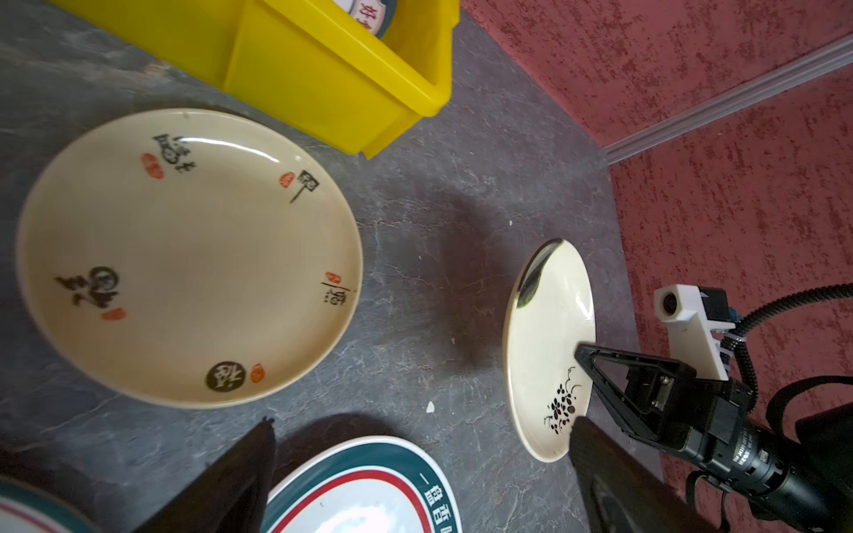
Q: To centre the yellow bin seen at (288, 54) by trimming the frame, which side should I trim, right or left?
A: right
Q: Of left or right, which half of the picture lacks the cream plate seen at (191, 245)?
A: right
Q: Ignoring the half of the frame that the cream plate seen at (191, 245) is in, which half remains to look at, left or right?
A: right
